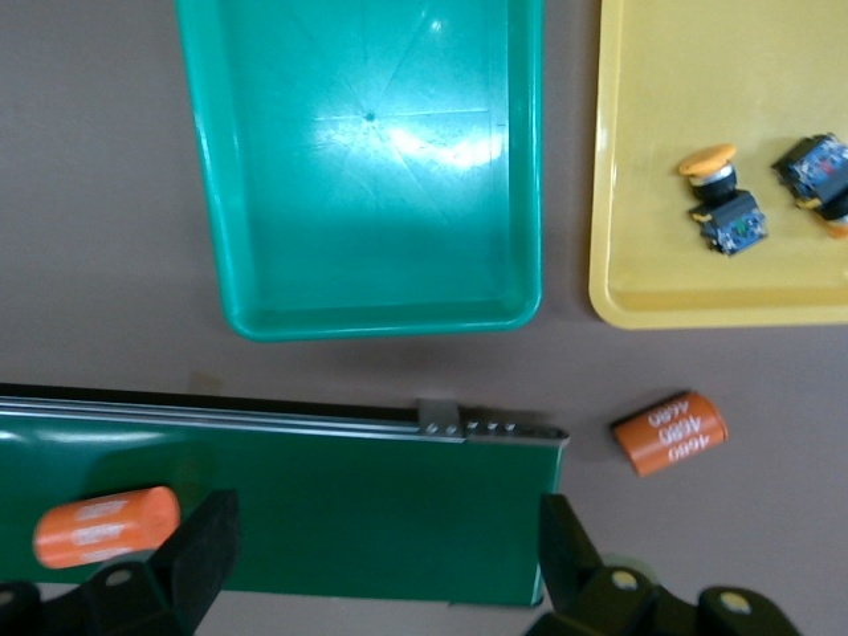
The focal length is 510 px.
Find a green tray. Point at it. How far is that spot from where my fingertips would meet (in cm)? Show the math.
Where the fingertips would meet: pixel (393, 506), depth ≈ 16.4 cm
Green tray: pixel (369, 135), depth ≈ 39.3 cm
Forward = object depth − fingertip depth = 39.3 − 16.4 = 22.9 cm
Right of the fingertips ≈ -3.4 cm
Down from the fingertips ≈ -20.1 cm
Distance = √(forward² + right² + down²) = √(22.9² + (-3.4)² + (-20.1)²) = 30.7 cm
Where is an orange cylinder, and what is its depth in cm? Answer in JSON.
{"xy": [93, 530], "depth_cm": 37.3}
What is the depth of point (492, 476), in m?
0.398
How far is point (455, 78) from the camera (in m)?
0.382
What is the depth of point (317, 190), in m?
0.404
